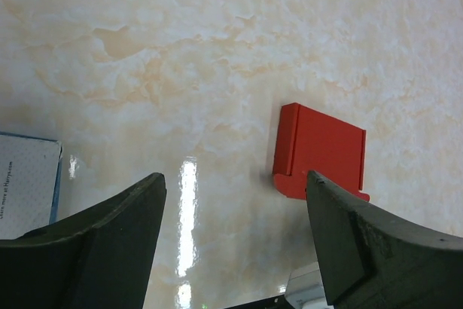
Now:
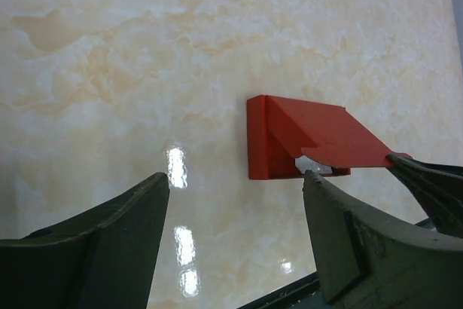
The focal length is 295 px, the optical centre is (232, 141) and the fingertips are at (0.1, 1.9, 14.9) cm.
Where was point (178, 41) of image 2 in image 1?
[219, 62]
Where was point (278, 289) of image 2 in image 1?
[276, 295]
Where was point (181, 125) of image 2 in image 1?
[211, 133]
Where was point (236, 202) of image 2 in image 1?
[250, 208]
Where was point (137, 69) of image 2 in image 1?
[182, 81]
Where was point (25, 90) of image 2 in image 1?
[94, 86]
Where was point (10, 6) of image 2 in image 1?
[94, 20]
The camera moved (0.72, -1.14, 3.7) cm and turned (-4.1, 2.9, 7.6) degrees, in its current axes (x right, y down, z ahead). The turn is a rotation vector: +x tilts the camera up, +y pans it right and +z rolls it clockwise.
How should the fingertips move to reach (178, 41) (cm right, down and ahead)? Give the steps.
Same point in image 1: (219, 62)
Lens distortion: small
Corrected for the turn = (219, 62) rotated by (4.1, -2.9, -7.6) degrees = (192, 42)
Parallax in x = 192 − 178 = 14 px
Pixels from centre = 192 − 232 = -40 px
Depth = (focal length × move right − pixels from centre × move ahead) ÷ parallax = (295 × 0.72 − (-40) × 3.7) ÷ 14 = (212.4 − (-148)) ÷ 14 = 360.4 ÷ 14 = 25.7 cm
Right of the camera = (x − centre x) × depth ÷ focal length = (178 − 232) × 25.7 ÷ 295 = -4.7 cm
Down from the camera = (y − centre y) × depth ÷ focal length = (41 − 141) × 25.7 ÷ 295 = -8.7 cm
From the fingertips = (right, down, depth) − fingertips = (-4.7, -8.7, 25.7) − (0.1, 1.9, 14.9) = (-4.8, -10.6, 10.8) cm
Would the fingertips close on that exact spot? no
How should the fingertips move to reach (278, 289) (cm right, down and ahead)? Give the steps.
Same point in image 1: (276, 295)
Lens distortion: small
Corrected for the turn = (276, 295) rotated by (4.1, -2.9, -7.6) degrees = (277, 262)
Parallax in y = 262 − 289 = -27 px
Pixels from centre = 262 − 141 = 121 px
Depth = (focal length × move down − pixels from centre × move ahead) ÷ parallax = (295 × (-1.14) − 121 × 3.7) ÷ (-27) = (-336.3 − 447.7) ÷ (-27) = -784 ÷ (-27) = 29.0 cm
Right of the camera = (x − centre x) × depth ÷ focal length = (278 − 232) × 29.0 ÷ 295 = 4.5 cm
Down from the camera = (y − centre y) × depth ÷ focal length = (289 − 141) × 29.0 ÷ 295 = 14.5 cm
From the fingertips = (right, down, depth) − fingertips = (4.5, 14.5, 29.0) − (0.1, 1.9, 14.9) = (4.4, 12.6, 14.1) cm
Would the fingertips close on that exact spot? no
